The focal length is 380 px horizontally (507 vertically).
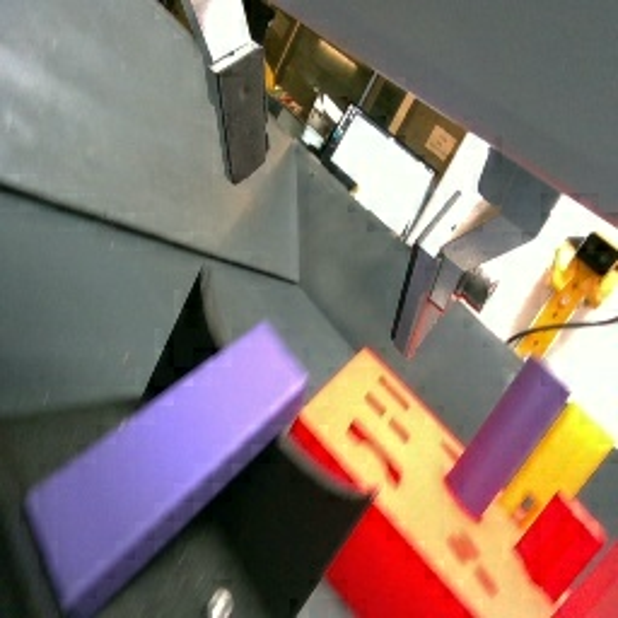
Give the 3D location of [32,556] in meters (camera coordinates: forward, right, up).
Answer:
(0.115, -0.083, -0.057)

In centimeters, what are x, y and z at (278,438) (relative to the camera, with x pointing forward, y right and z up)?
(17.0, -1.0, -4.4)

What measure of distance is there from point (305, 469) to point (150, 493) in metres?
0.064

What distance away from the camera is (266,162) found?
59.2 centimetres

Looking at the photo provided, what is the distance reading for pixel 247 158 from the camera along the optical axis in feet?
0.577

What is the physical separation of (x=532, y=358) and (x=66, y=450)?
29.5 cm

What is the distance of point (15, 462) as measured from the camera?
14.2cm

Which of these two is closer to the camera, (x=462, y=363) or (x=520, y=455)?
(x=520, y=455)

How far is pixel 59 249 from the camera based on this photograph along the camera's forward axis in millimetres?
268

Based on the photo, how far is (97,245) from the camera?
30.7 cm

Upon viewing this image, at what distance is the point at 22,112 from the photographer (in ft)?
0.921

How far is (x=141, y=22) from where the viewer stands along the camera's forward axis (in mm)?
396

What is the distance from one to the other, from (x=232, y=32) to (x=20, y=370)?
154mm

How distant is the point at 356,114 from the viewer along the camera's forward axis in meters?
2.825

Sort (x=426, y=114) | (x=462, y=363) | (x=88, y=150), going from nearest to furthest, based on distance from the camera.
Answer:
(x=88, y=150), (x=462, y=363), (x=426, y=114)

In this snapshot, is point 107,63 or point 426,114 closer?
point 107,63

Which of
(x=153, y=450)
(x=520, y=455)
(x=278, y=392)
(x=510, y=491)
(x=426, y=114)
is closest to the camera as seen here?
(x=153, y=450)

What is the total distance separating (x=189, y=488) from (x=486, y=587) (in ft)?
0.655

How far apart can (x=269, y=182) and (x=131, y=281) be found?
1.088ft

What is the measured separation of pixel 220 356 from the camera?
162 millimetres

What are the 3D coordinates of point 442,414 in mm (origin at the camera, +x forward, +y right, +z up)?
(534, 201, -112)

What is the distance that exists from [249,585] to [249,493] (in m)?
0.031

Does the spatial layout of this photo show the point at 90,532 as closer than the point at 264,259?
Yes
